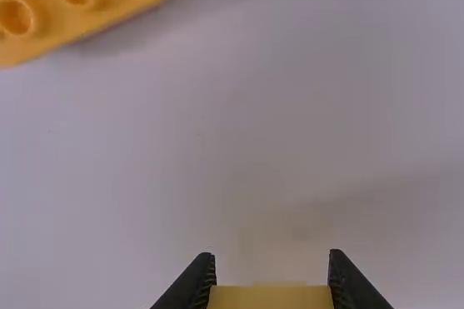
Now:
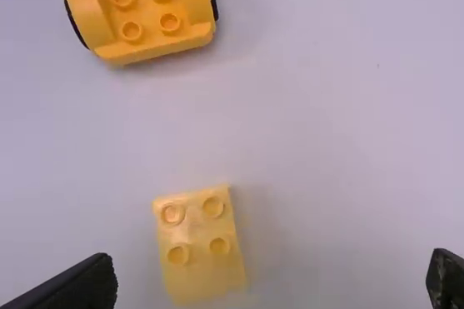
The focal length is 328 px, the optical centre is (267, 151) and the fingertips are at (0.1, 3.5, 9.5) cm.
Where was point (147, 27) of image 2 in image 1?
[42, 3]
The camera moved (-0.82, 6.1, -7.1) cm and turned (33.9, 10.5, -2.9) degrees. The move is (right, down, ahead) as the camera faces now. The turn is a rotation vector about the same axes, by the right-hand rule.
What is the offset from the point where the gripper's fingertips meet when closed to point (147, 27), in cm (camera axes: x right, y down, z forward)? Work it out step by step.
Match in image 1: (42, 3)
Lens distortion: small
With the camera's turn undone = (42, 3) rotated by (-33.9, -10.5, 2.9) degrees = (-28, 188)
Disparity in x = -28 − 147 = -175 px
Pixels from centre = -28 − 267 = -295 px
Depth = (focal length × move right − pixels from centre × move ahead) ÷ disparity = (328 × (-0.82) − (-295) × (-7.1)) ÷ (-175) = (-268.96 − 2094.5) ÷ (-175) = -2363.46 ÷ (-175) = 13.5 cm
Right of the camera = (x − centre x) × depth ÷ focal length = (147 − 267) × 13.5 ÷ 328 = -4.9 cm
Down from the camera = (y − centre y) × depth ÷ focal length = (27 − 151) × 13.5 ÷ 328 = -5.1 cm
From the fingertips = (right, down, depth) − fingertips = (-4.9, -5.1, 13.5) − (0.1, 3.5, 9.5) = (-5.0, -8.6, 4.0) cm
Between the fingers? no
